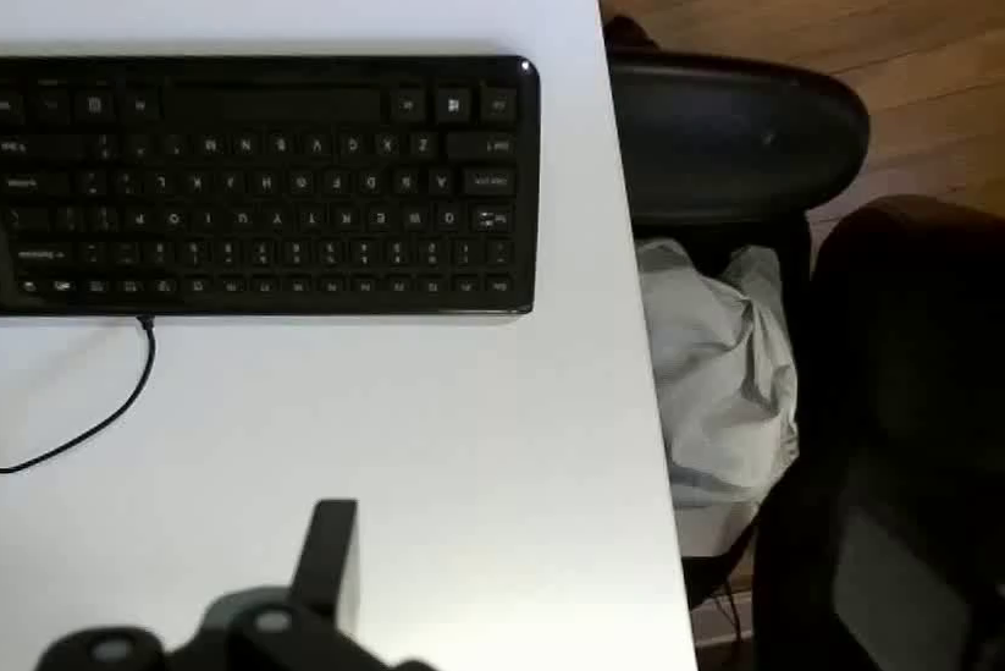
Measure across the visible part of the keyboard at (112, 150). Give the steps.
Actual span ≈ 13.5 cm
Endpoints: (112, 58), (113, 313)
Span in pixels = √((113 − 112)² + (313 − 58)²) = 255 px
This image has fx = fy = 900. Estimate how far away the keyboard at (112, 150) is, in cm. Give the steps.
Depth = focal length × actual span / span in pixels = 900 × 13.5 / 255 = 47.6 cm
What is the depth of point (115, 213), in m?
0.489
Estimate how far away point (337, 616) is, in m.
0.126
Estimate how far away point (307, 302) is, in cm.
51.2
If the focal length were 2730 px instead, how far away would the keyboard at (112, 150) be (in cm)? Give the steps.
Depth = focal length × actual span / span in pixels = 2730 × 13.5 / 255 = 144.5 cm
